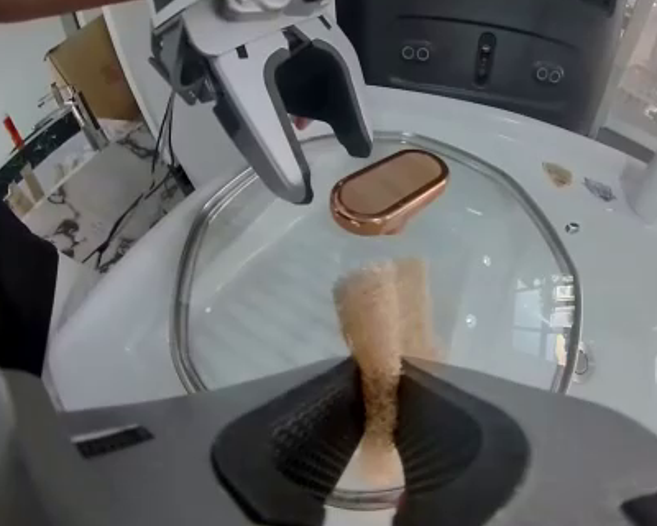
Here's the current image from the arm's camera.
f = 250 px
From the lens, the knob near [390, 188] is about 4.7 in away.
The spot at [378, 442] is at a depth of 4.1 in.
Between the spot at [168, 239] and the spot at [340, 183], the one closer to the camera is the spot at [340, 183].
